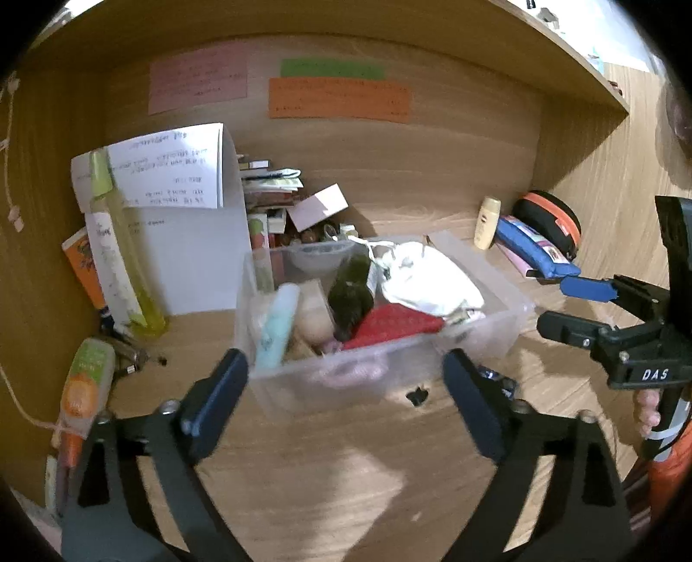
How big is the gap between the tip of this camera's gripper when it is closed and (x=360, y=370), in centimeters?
5.8

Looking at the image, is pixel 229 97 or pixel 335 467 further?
pixel 229 97

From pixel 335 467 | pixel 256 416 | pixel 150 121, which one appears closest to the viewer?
pixel 335 467

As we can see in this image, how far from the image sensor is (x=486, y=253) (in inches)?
18.02

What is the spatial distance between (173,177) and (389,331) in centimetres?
21.9

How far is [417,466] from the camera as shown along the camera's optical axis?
0.162 m

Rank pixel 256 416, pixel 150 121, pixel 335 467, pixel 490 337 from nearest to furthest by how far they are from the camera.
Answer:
pixel 335 467 → pixel 256 416 → pixel 490 337 → pixel 150 121

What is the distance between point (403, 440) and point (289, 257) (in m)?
0.217

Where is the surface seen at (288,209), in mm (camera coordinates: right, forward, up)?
(-71, 317, 88)

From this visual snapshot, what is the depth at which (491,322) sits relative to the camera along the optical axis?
0.197m

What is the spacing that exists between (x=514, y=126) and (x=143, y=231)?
62.2 centimetres

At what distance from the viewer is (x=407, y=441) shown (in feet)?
0.594

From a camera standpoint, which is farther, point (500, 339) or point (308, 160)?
point (308, 160)

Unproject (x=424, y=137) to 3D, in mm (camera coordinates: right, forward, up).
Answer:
(124, 369, 228)

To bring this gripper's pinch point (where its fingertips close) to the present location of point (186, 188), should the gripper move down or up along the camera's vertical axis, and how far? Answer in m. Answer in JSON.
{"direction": "up", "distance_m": 0.110}

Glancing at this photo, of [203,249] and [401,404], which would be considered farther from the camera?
[203,249]

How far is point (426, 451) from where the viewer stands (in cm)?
17.2

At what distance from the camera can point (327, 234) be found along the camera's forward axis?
332mm

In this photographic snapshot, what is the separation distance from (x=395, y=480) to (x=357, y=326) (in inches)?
5.05

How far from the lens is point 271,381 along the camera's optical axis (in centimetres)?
16.2

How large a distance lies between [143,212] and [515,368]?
436 mm

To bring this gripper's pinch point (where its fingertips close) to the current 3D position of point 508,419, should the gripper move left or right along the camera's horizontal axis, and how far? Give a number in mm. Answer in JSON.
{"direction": "right", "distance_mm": 49}

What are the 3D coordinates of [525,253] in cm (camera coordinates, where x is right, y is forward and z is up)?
(30.5, 37.9, 4.4)

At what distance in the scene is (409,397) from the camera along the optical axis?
21.2 centimetres

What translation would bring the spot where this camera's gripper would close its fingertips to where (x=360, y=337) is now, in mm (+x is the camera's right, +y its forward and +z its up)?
(11, 73, -10)

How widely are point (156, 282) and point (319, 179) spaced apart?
0.266 meters

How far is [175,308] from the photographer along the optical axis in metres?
0.284
